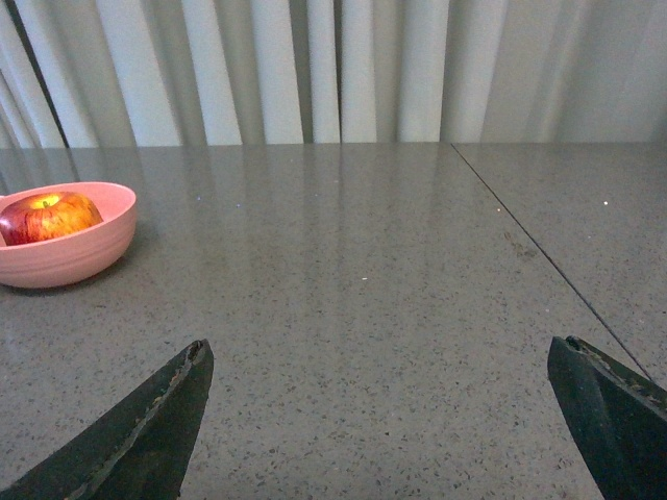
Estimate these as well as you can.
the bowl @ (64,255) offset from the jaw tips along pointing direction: 7.2 inches
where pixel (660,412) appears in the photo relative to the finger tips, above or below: below
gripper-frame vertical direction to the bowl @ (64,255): down
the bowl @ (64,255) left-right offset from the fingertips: left 8.1 inches
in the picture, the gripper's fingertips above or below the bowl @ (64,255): below
